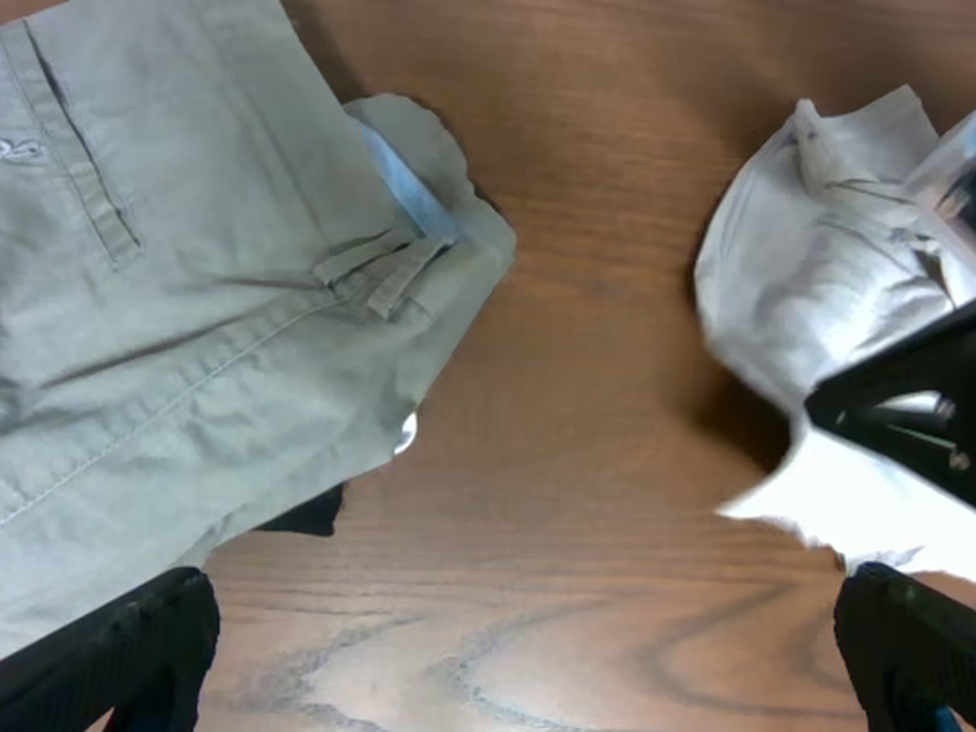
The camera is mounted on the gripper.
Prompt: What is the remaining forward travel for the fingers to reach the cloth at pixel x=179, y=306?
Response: The along-axis distance from the fingertips to the cloth at pixel x=179, y=306 works out to 16.7 centimeters.

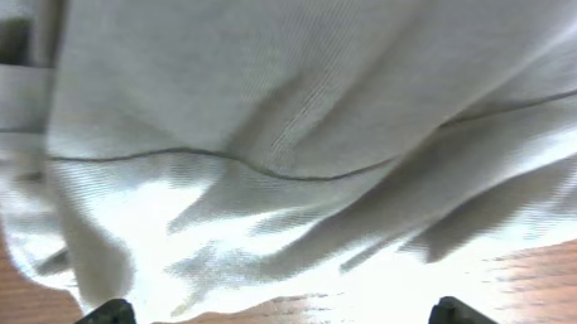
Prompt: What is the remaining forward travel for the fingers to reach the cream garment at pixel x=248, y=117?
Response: The along-axis distance from the fingertips to the cream garment at pixel x=248, y=117 works out to 1.6 centimeters.

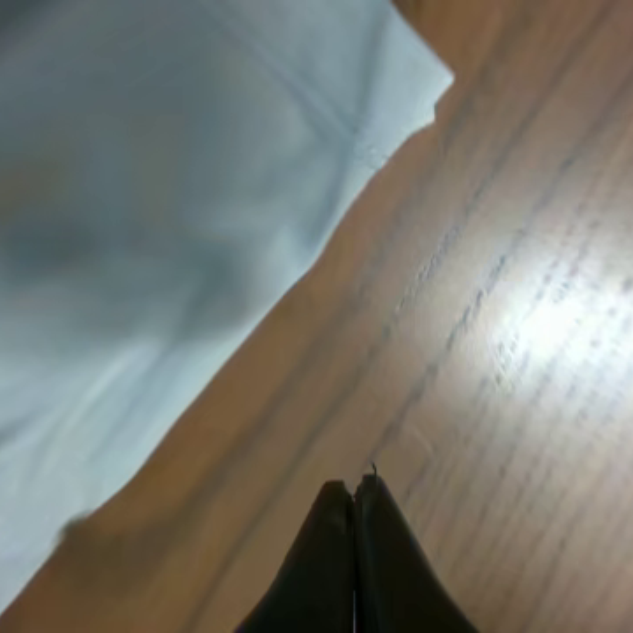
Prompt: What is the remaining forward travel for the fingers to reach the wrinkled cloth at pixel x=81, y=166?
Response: The along-axis distance from the fingertips to the wrinkled cloth at pixel x=81, y=166 works out to 5.4 centimeters.

